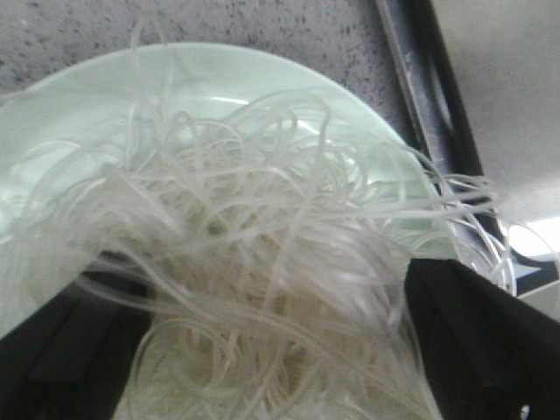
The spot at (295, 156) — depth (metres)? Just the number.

0.14

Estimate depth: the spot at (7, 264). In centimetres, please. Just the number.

12

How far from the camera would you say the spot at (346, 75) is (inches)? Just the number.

7

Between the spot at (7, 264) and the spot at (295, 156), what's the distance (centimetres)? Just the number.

9

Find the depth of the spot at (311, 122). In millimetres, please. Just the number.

145

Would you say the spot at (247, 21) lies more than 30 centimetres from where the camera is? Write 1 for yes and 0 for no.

0

